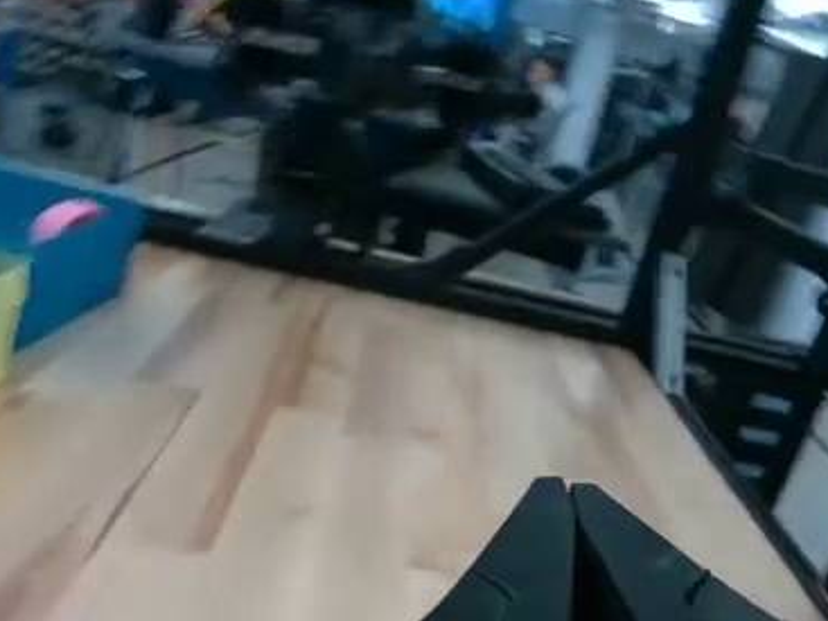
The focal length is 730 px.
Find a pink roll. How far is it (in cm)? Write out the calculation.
Pixel: (71, 208)
Edge pixels: (32, 232), (95, 201)
Span in pixels = sqrt((95 - 32)^2 + (232 - 201)^2) = 70 px
Actual span ≈ 4.7 cm
Depth = focal length * actual span / span in pixels = 730 * 4.7 / 70 = 49.0 cm
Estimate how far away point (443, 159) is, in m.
1.234
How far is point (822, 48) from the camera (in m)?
3.285
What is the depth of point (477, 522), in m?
0.400
